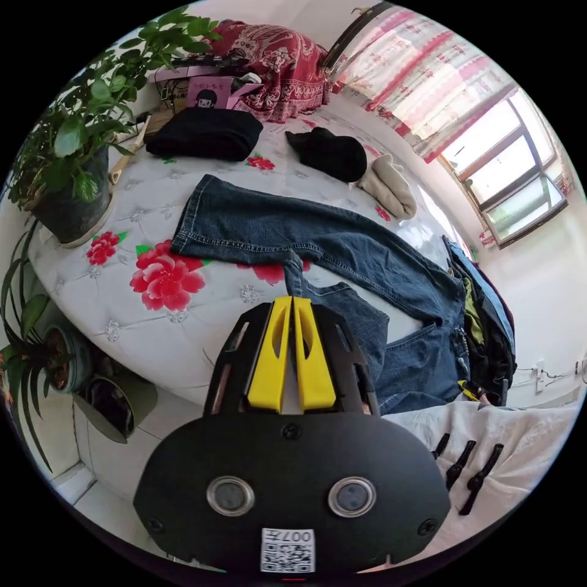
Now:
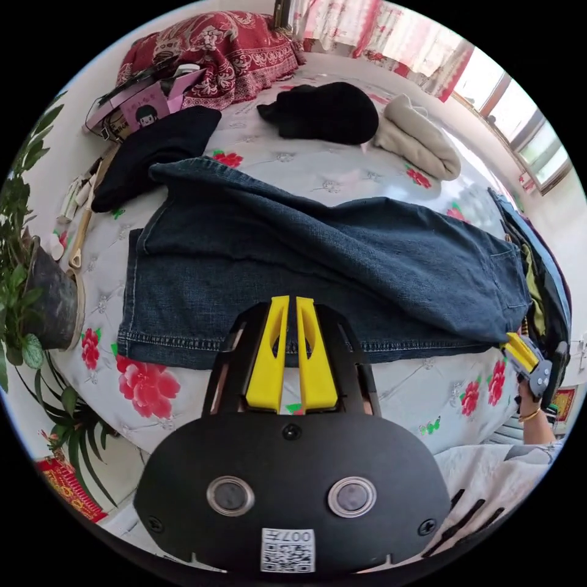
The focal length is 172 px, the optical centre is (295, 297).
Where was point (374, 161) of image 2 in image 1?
[355, 196]
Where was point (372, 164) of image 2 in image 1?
[353, 197]
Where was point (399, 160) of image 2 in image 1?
[372, 199]
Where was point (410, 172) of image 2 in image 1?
[378, 208]
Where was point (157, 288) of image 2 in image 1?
[206, 216]
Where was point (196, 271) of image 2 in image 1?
[241, 216]
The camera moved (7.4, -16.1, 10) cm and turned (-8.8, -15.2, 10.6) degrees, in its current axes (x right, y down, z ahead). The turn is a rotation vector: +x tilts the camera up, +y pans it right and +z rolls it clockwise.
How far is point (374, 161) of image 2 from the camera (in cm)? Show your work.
In image 1: (355, 196)
Lens distortion: too large to triangulate
Depth by eye ≈ 30.5 cm
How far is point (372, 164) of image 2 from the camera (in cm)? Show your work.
In image 1: (353, 197)
Lens distortion: too large to triangulate
Depth by eye ≈ 30.0 cm
